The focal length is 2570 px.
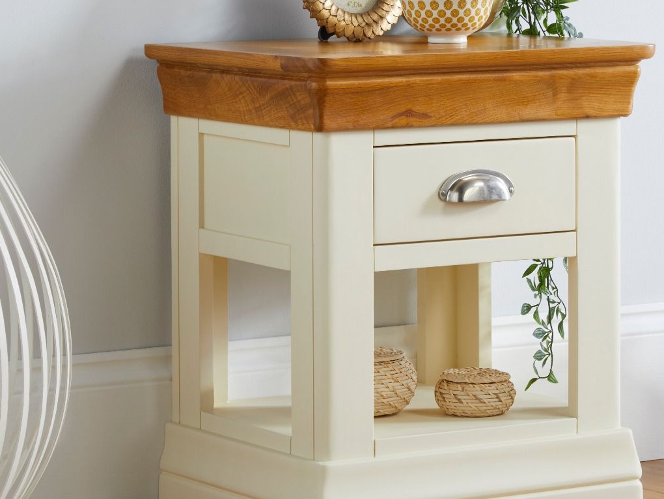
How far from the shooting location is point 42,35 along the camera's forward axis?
3.47m

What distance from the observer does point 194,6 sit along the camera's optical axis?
3628 mm

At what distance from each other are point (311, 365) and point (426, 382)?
0.70 m

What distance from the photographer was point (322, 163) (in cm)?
313

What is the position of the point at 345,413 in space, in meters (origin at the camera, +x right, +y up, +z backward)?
(0.02, -0.20, -3.20)

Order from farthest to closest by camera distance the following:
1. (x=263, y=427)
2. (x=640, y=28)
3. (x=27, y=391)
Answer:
(x=640, y=28)
(x=263, y=427)
(x=27, y=391)

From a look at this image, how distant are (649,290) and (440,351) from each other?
0.55m

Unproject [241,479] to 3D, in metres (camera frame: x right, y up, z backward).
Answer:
(-0.12, -0.30, -3.38)

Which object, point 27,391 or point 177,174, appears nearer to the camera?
point 27,391

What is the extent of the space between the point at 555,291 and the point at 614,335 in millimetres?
488

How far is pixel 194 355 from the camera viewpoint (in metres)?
3.51

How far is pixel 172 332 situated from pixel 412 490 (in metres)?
0.50

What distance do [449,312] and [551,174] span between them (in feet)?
1.84

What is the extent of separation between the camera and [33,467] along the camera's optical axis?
2.95 m

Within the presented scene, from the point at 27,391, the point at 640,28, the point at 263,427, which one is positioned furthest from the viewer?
the point at 640,28

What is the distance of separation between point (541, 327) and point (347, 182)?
37.1 inches

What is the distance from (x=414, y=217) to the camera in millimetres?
3229

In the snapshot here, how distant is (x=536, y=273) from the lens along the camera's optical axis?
161 inches

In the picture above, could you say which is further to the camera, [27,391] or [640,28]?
[640,28]

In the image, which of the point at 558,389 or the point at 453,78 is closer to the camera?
the point at 453,78

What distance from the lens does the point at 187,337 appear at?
3525 millimetres

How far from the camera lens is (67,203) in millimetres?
3535

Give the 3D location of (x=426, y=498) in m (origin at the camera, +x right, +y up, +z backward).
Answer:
(0.12, -0.32, -3.29)
